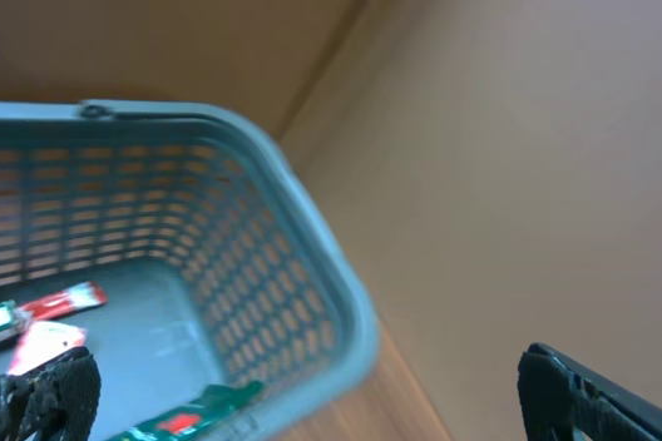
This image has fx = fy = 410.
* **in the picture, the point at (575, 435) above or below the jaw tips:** Below.
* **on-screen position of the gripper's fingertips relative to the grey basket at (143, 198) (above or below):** Below.
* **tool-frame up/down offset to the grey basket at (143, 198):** Down: 9.8 centimeters.
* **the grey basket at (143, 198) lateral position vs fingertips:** Left: 18.5 centimeters.
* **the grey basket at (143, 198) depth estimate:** 44.9 centimeters.
